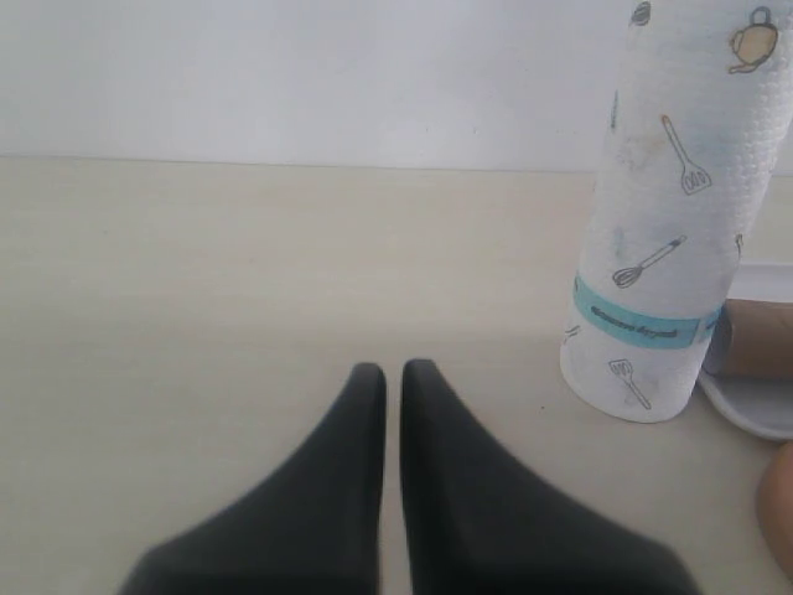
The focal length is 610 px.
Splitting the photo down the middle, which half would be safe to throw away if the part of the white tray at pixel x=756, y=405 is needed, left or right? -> Left
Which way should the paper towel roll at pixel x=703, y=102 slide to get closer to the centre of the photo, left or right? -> Left
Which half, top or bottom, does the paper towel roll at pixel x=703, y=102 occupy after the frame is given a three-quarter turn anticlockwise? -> Bottom
